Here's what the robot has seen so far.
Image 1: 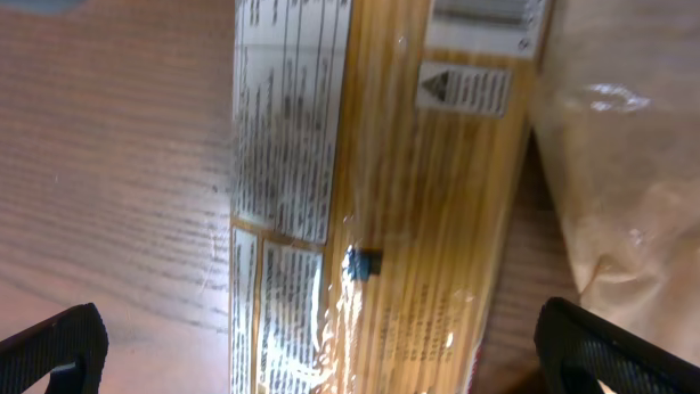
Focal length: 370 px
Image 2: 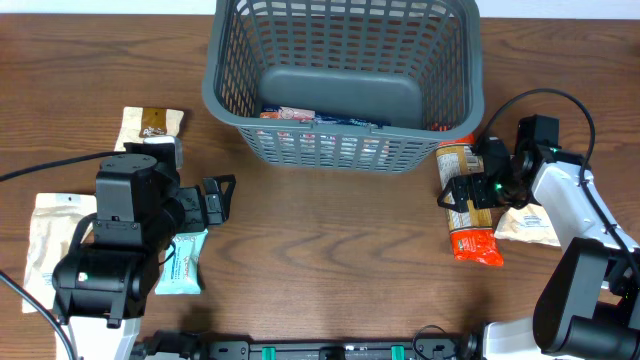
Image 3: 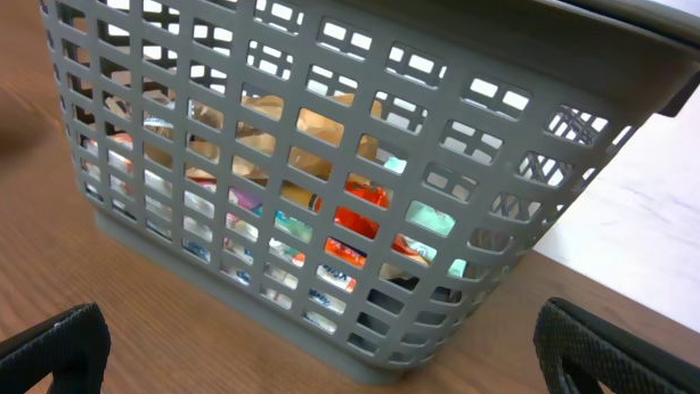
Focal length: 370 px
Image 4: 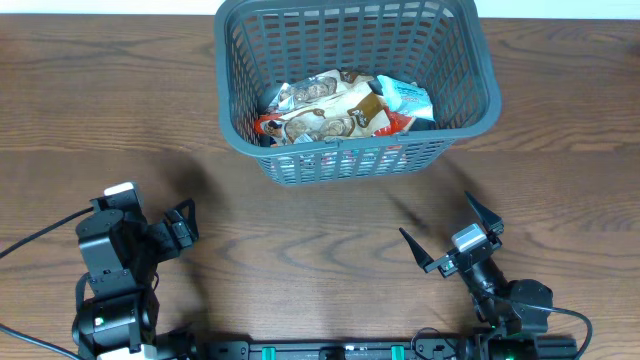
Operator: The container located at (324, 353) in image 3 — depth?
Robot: ~28.8 cm.
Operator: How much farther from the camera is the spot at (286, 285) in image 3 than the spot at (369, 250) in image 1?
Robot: 16.2 cm.
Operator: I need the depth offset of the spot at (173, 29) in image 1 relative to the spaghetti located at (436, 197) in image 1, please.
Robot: ~2.8 cm.
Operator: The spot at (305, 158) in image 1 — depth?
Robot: ~9.6 cm.
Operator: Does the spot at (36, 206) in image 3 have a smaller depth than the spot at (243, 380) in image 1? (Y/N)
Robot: N.
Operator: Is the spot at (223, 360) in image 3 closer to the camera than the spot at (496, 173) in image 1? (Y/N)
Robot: N.
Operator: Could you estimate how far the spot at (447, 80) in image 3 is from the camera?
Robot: ~15.8 cm.
